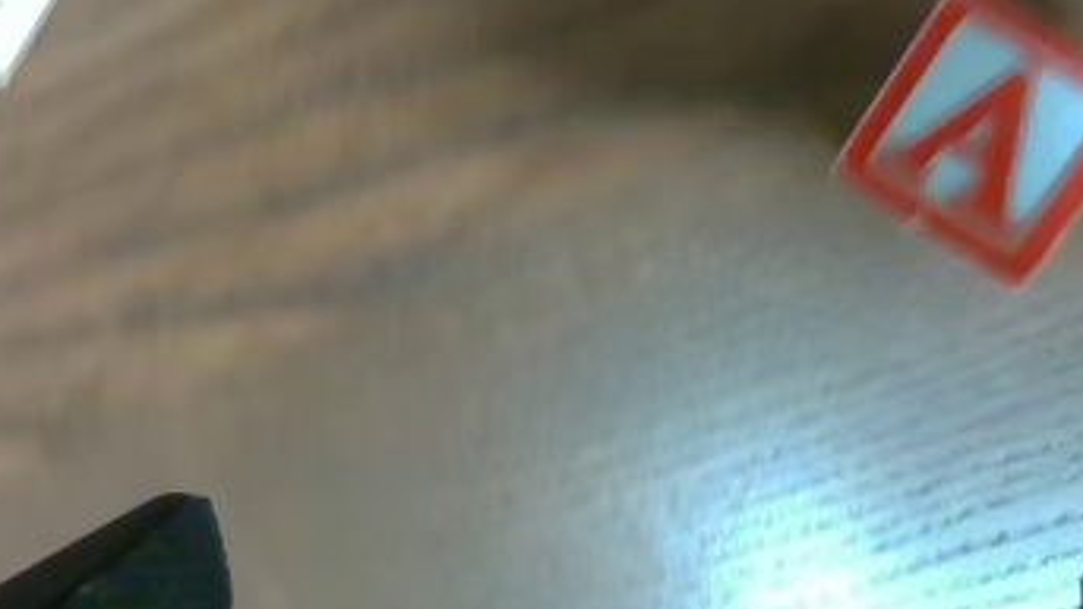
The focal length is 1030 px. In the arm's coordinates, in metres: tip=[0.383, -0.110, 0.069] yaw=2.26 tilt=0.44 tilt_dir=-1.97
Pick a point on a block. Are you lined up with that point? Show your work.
Block: pixel (996, 127)
Going straight down, the gripper lands at: (741, 357)
Gap right in the picture ≈ 0.037 m
Gap up in the picture ≈ 0.040 m
Picture right, in the arm's axes = (cos(yaw), sin(yaw)) = (cos(2.26), sin(2.26)) = (-0.636, 0.772)
Picture up, in the arm's axes = (-sin(yaw), cos(yaw)) = (-0.772, -0.636)
Move = gap right · picture right + gap up · picture up = 0.037 · (-0.636, 0.772) + 0.040 · (-0.772, -0.636) = (-0.054, 0.003) m
Target = tip + move = (0.383, -0.110) + (-0.054, 0.003) = (0.329, -0.107) m
Length of the move = √((-0.054)² + 0.003²) = 0.054 m
Lined up (within 0.02 m)? 0.054 ≥ 0.02, so no
